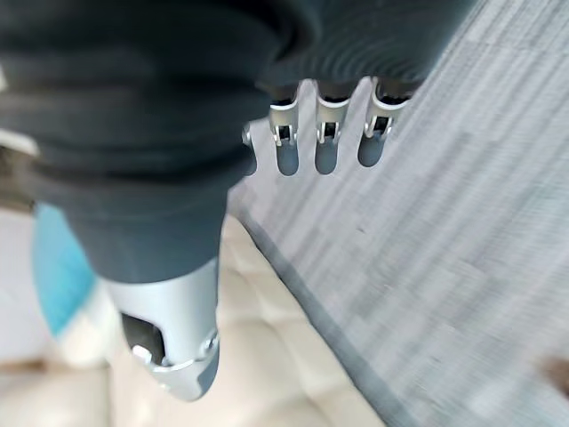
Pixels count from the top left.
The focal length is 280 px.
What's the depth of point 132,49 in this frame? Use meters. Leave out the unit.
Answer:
0.035
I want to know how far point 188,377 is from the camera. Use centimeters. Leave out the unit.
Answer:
7.8
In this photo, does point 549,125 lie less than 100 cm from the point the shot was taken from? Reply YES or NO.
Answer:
YES
